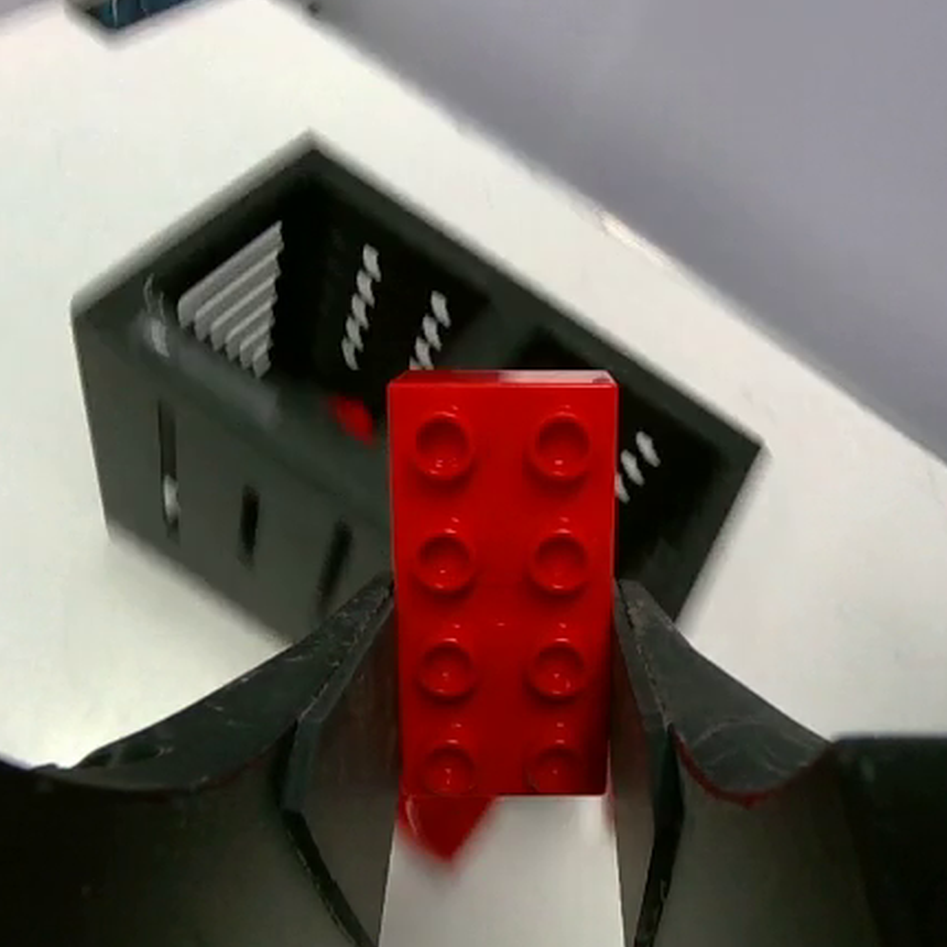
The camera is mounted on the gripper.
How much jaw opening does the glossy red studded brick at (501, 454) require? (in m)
Somewhere near 0.031 m.

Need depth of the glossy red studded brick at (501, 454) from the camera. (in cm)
It's about 12.0 cm away.

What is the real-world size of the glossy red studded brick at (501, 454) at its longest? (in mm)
Somewhere around 64 mm.

